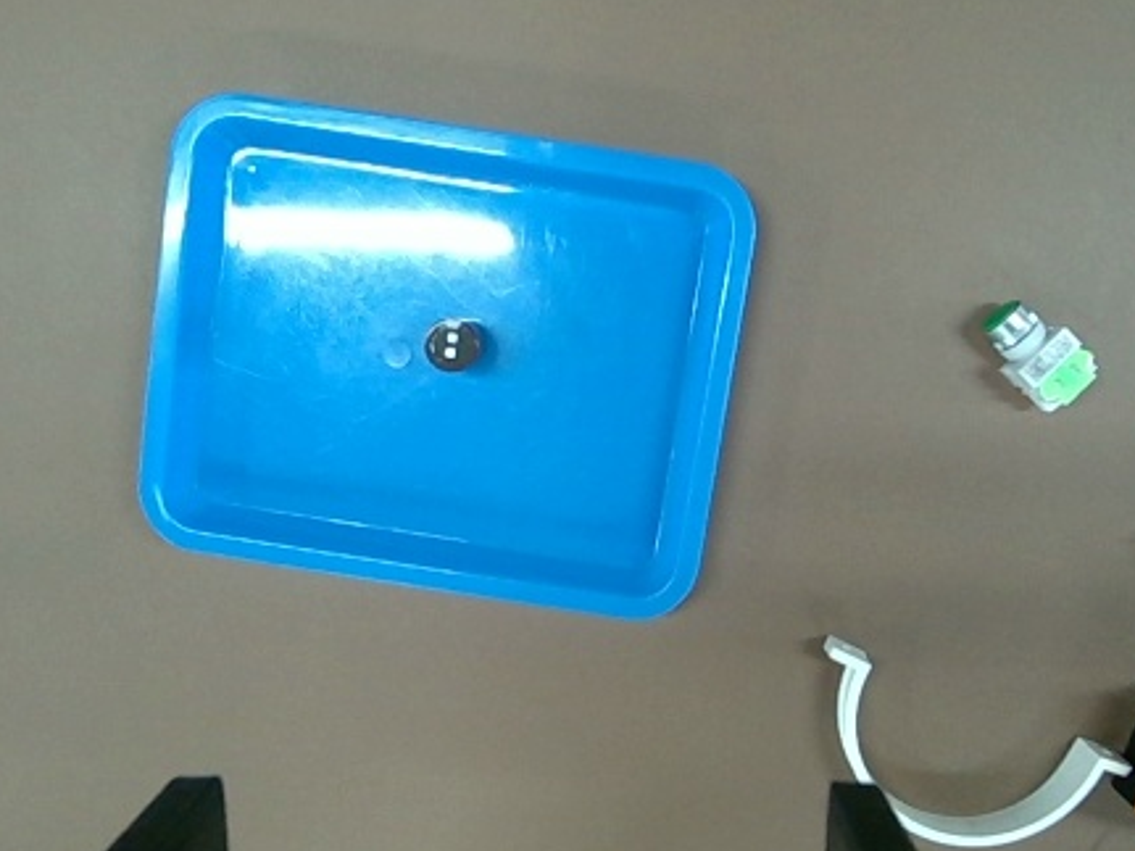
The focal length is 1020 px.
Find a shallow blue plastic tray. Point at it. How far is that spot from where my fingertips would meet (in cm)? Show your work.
Where the fingertips would meet: at (526, 840), depth ≈ 16.4 cm
Shallow blue plastic tray: at (543, 475), depth ≈ 61.9 cm
Ahead = object depth - fingertip depth = 61.9 - 16.4 = 45.5 cm
Right of the fingertips ≈ -1.8 cm
Down from the fingertips ≈ -4.9 cm
Total distance = √(ahead² + right² + down²) = √(45.5² + (-1.8)² + (-4.9)²) = 45.8 cm
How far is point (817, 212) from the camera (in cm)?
59.7
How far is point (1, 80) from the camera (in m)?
0.594
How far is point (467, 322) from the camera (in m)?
0.571
